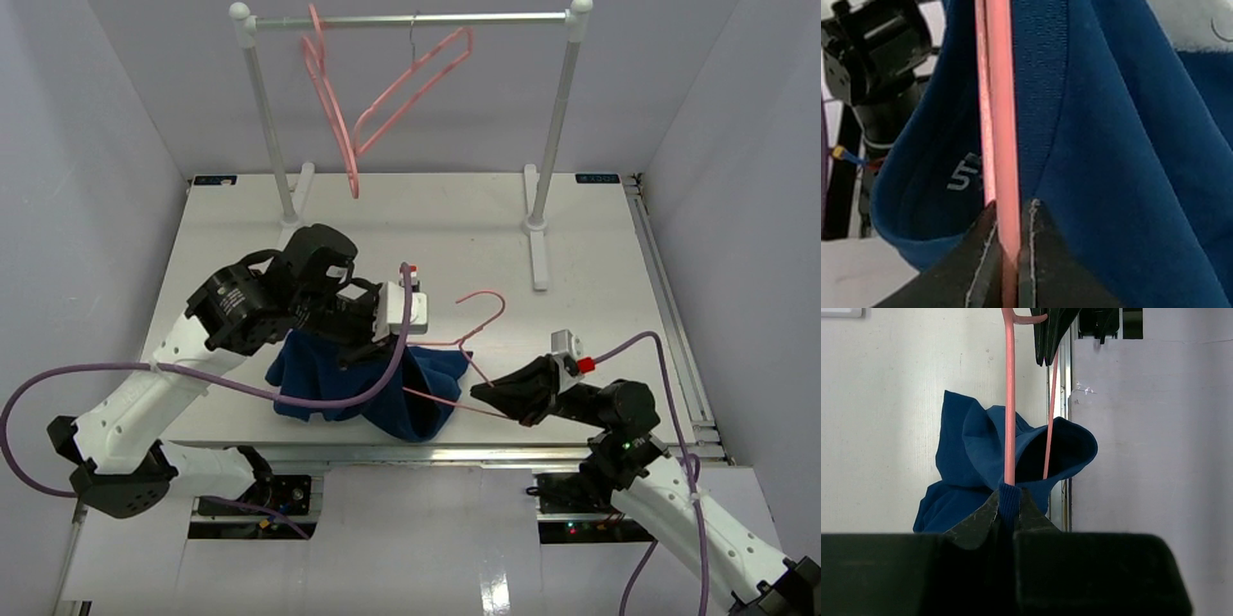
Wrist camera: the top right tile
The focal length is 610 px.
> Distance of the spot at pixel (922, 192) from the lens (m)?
0.225
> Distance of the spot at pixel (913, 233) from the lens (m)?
0.229
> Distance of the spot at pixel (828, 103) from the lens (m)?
0.668
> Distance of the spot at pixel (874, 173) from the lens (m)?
0.536
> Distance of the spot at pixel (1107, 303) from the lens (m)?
0.086
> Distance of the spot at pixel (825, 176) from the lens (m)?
0.547
